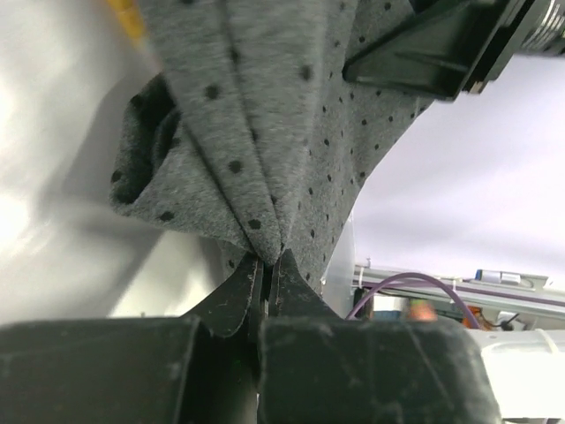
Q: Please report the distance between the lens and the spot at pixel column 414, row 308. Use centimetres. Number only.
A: 64.0
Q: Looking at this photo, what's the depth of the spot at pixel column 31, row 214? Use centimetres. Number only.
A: 9.8
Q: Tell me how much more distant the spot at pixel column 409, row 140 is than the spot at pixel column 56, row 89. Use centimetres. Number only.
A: 37.0
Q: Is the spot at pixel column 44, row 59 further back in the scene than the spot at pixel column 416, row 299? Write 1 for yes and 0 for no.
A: 0
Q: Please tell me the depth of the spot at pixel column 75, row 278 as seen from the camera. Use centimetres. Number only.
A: 11.4
